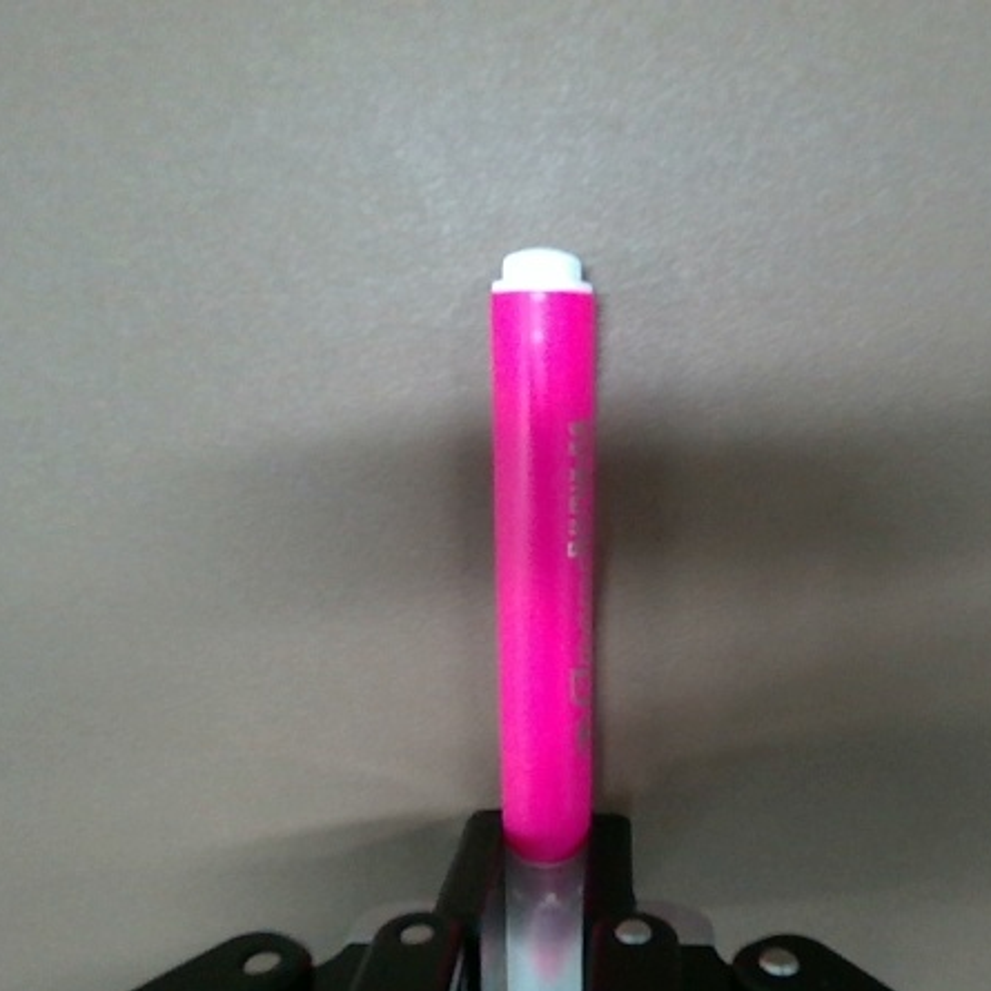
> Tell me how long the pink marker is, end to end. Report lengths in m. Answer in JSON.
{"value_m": 0.095}
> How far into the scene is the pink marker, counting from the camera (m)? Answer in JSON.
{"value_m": 0.116}
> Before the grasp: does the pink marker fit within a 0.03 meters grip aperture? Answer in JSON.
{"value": true}
